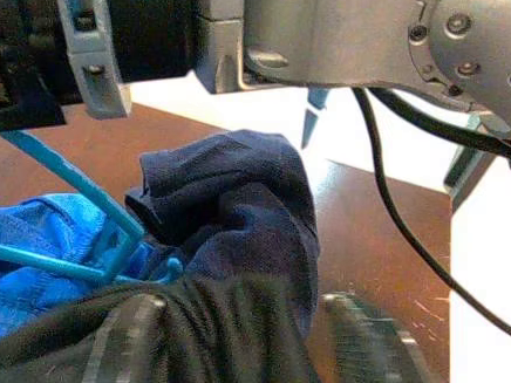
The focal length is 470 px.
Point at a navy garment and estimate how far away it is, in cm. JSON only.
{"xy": [226, 198], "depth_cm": 27.9}
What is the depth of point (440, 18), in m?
0.128
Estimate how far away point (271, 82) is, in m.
0.146
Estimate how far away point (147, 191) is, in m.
0.291
